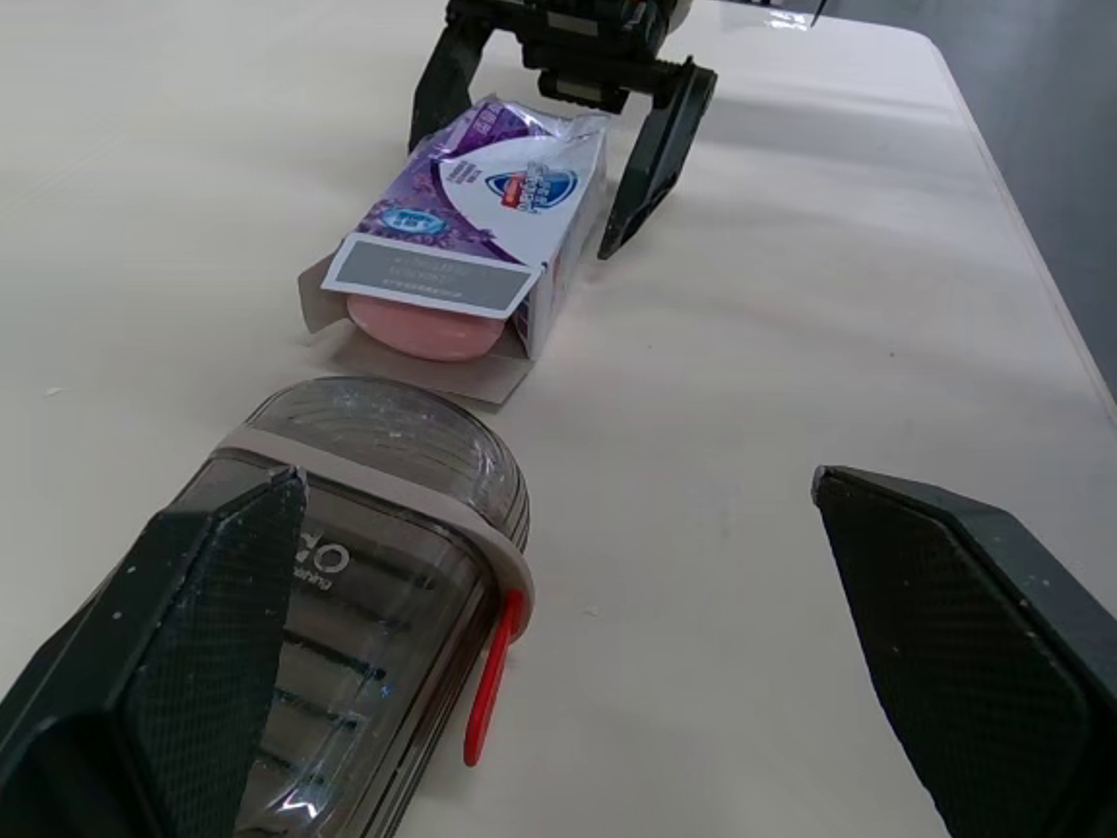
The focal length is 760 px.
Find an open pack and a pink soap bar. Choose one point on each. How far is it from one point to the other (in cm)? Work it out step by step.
Open pack: at (497, 189), depth ≈ 25.5 cm
Pink soap bar: at (429, 326), depth ≈ 22.7 cm
Offset across the image ≈ 5.5 cm
Depth offset = 25.5 - 22.7 = 2.8 cm
Straight-line distance = √(offset across the image² + depth offset²) = √(5.5² + 2.8²) = 6.2 cm
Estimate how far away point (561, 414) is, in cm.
24.5
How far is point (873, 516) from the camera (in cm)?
8.8
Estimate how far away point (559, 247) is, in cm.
23.9
